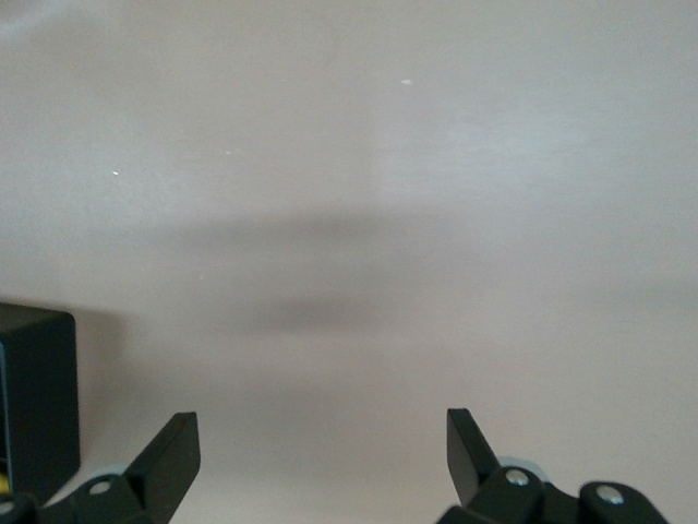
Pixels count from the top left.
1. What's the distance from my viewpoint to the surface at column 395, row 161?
approx. 0.425 meters
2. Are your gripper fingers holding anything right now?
No, they're empty.
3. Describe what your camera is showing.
Two black gripper fingers reach in from the bottom over a mostly bare, pale grey, slightly shiny surface, with part of a dark box-like object at the left edge.
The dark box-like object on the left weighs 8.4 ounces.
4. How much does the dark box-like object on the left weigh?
8.4 ounces
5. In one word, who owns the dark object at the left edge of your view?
Unknown
